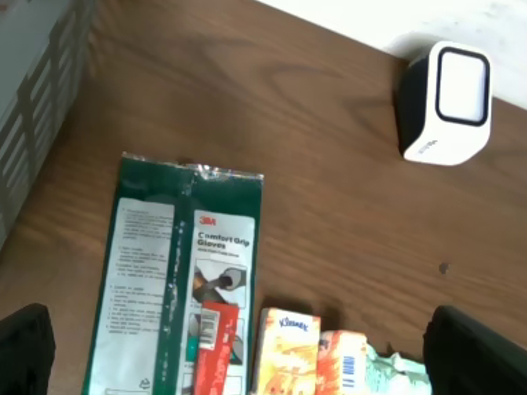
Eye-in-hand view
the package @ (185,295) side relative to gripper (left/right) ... left
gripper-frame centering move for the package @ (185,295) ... left: 4 cm; down: 20 cm
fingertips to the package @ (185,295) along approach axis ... 23 cm
